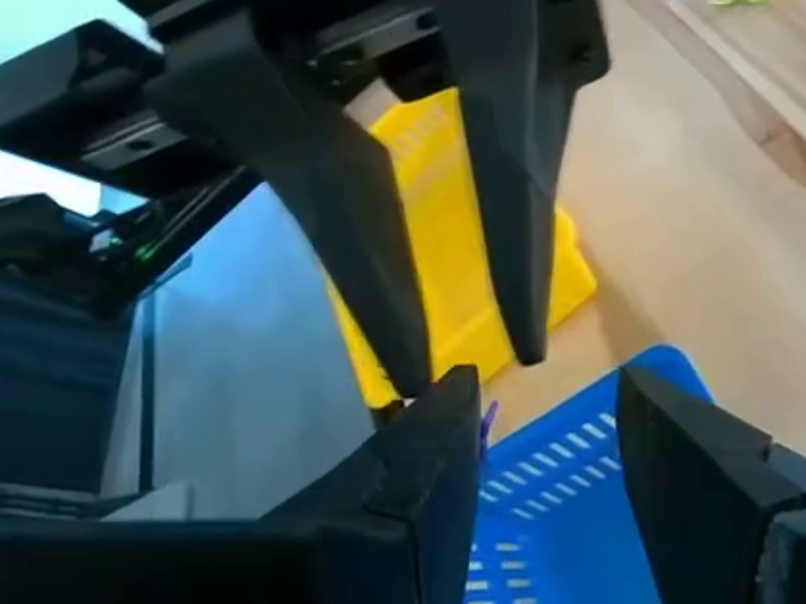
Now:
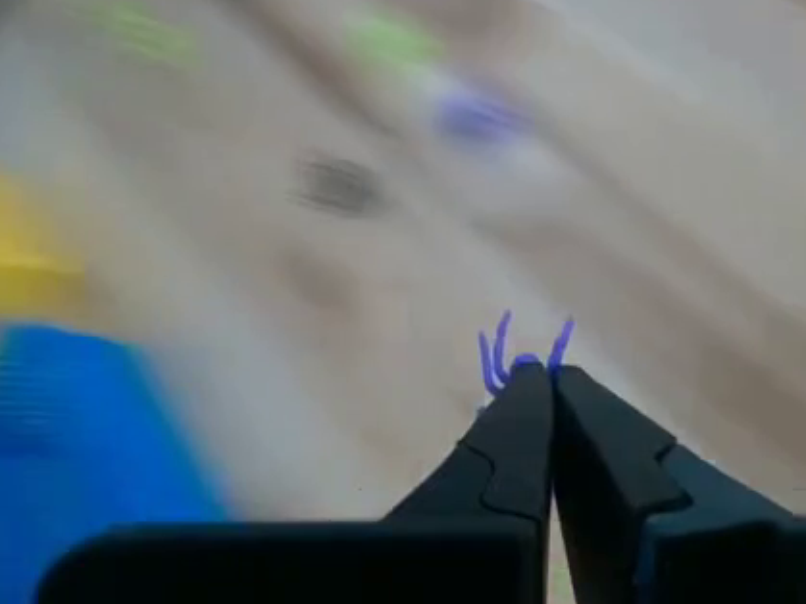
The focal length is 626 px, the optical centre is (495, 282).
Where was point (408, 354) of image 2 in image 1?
out of view
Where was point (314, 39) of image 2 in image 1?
out of view
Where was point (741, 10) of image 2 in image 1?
out of view
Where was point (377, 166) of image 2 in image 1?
out of view
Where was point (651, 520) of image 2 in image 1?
on the gripper
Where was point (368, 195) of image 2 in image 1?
out of view
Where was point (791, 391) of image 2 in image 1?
out of view
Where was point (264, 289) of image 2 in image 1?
out of view
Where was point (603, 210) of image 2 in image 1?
out of view
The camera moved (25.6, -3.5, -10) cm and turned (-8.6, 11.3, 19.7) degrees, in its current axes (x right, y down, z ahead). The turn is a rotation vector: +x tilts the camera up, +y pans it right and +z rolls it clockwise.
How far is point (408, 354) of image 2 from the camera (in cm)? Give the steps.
Same point in image 1: out of view, so can't triangulate
Depth ≈ 26.3 cm
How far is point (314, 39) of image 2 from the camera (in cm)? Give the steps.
Same point in image 1: out of view, so can't triangulate
Depth ≈ 30.5 cm
